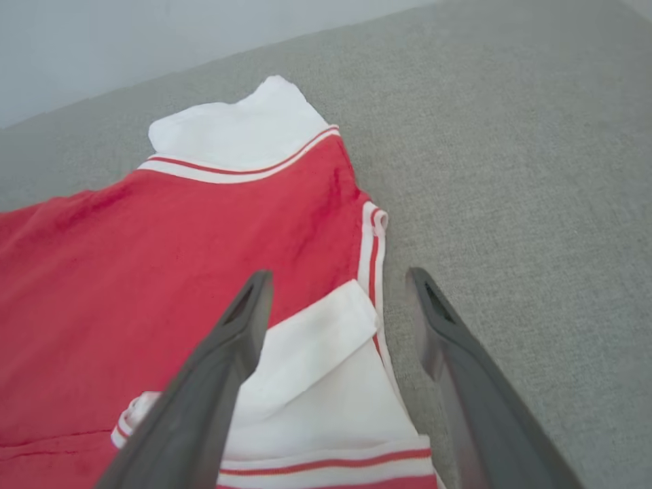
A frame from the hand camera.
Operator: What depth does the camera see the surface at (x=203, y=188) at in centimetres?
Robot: Looks like 25.4 centimeters.
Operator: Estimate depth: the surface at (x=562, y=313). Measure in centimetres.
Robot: 16.1 centimeters or so.
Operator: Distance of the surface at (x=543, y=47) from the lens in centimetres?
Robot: Estimated at 27.9 centimeters.
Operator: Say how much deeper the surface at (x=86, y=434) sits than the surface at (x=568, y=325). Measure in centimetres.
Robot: About 3.1 centimeters further away.
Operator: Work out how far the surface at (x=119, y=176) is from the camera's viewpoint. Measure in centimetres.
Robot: Maybe 28.8 centimeters.
